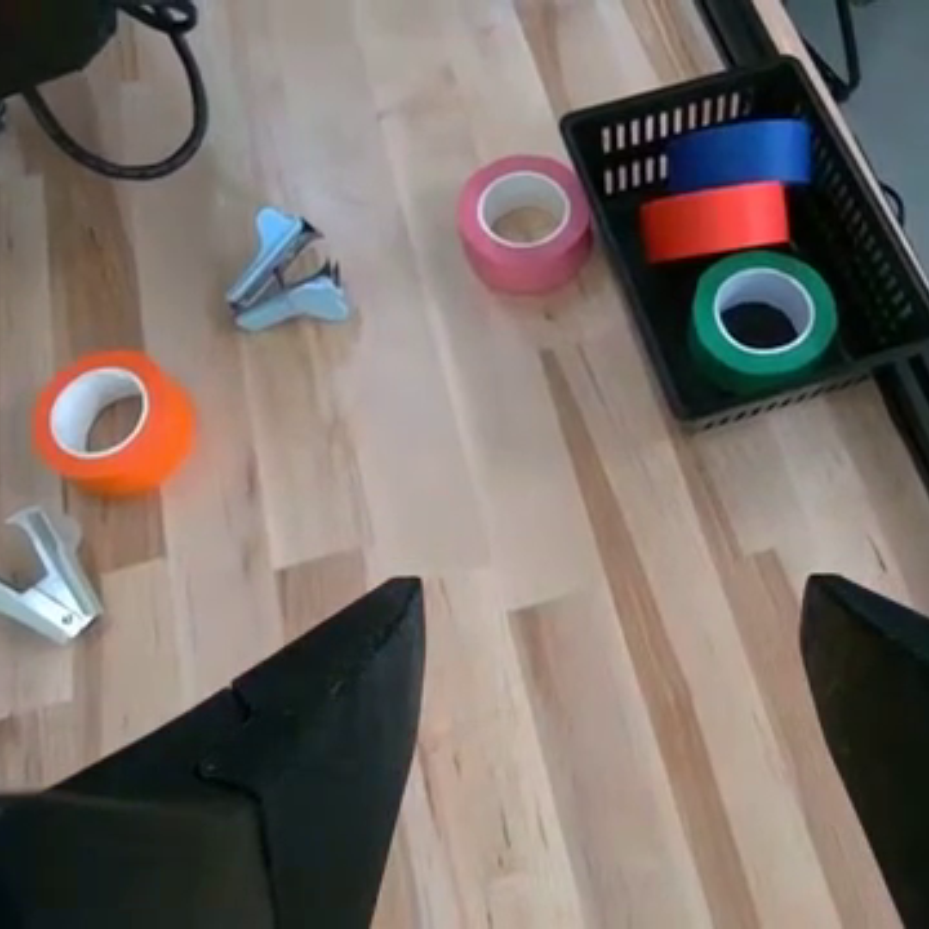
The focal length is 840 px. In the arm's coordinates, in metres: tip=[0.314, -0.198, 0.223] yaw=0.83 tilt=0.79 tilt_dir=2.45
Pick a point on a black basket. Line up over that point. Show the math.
Black basket: pixel (881, 310)
Where the gripper would land: (602, 763)
Gap right in the picture ≈ 0.122 m
Gap up in the picture ≈ 0.176 m
Picture right, in the arm's axes = (cos(yaw), sin(yaw)) = (cos(0.83), sin(0.83)) = (0.675, 0.738)
Picture up, in the arm's axes = (-sin(yaw), cos(yaw)) = (-0.738, 0.675)
Move = gap right × picture right + gap up × picture up = 0.122 × (0.675, 0.738) + 0.176 × (-0.738, 0.675) = (-0.048, 0.209) m
Goal = tip + move = (0.314, -0.198) + (-0.048, 0.209) = (0.266, 0.011) m
Length of the move = √((-0.048)² + 0.209²) = 0.214 m
Lined up before the move (within 0.02 m)? 0.214 ≥ 0.02, so no
